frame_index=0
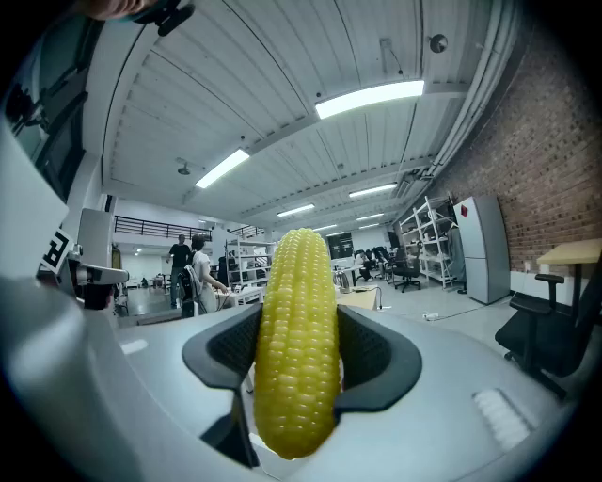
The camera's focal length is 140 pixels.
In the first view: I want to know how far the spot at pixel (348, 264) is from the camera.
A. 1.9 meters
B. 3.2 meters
B
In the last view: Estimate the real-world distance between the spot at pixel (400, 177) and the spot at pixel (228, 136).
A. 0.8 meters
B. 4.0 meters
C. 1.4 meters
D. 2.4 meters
B
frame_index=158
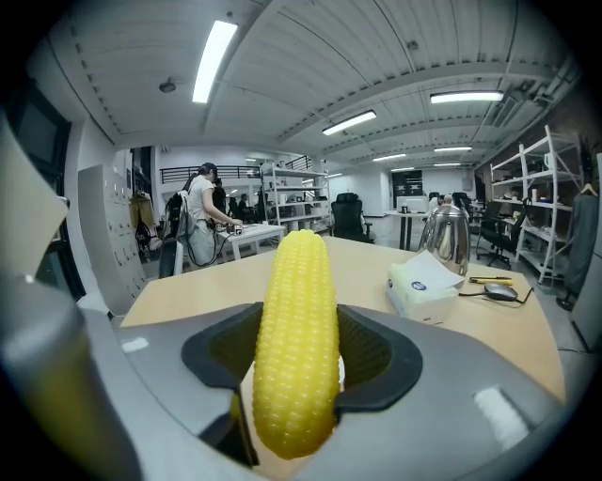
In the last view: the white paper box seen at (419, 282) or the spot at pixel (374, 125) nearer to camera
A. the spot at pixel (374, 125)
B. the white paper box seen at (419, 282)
B
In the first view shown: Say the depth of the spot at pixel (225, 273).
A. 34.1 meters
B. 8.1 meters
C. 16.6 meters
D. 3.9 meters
D
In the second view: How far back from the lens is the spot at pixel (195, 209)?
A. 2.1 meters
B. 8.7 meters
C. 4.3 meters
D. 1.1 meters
D
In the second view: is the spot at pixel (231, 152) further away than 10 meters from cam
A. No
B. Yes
A
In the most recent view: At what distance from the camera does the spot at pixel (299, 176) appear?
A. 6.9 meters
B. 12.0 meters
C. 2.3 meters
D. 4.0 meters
D
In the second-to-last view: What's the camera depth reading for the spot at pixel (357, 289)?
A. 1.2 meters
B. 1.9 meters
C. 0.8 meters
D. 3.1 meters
A
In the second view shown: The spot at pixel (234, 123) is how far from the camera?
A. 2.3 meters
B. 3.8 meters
A
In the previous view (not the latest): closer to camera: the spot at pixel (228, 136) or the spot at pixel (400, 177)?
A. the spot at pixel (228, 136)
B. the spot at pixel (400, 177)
A
